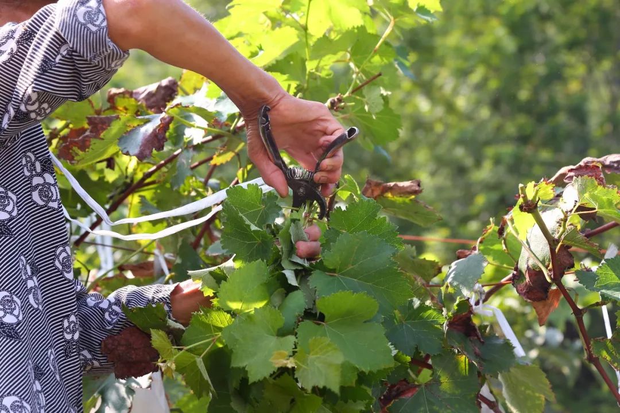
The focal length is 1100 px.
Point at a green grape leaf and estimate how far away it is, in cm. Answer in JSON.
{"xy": [362, 271], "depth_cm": 163.8}
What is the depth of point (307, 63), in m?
2.32
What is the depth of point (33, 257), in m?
1.79
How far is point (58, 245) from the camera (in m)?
1.83
